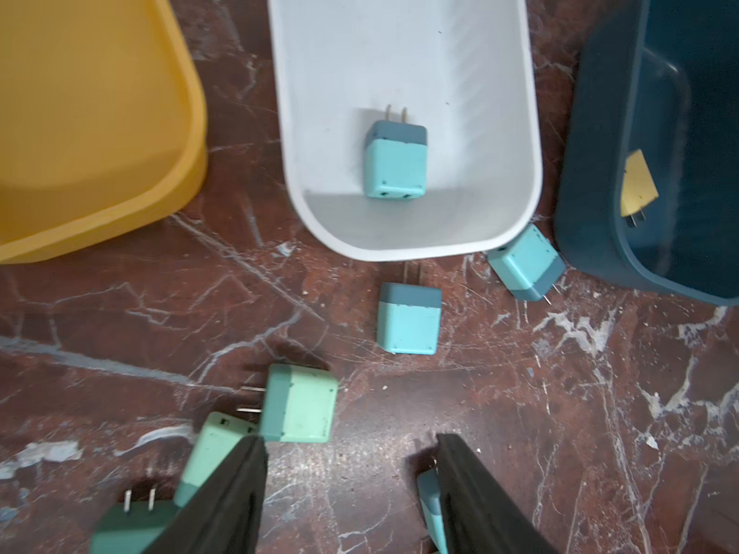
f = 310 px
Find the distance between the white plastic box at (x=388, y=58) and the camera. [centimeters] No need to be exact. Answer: 25 centimeters
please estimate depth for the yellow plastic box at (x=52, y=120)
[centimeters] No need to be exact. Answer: 18 centimeters
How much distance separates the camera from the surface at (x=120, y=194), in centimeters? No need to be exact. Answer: 19 centimeters
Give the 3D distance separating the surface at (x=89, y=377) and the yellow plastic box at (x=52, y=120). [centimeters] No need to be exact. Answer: 15 centimeters
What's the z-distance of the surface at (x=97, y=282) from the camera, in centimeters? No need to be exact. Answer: 19 centimeters
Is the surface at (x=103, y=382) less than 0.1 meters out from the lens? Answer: no
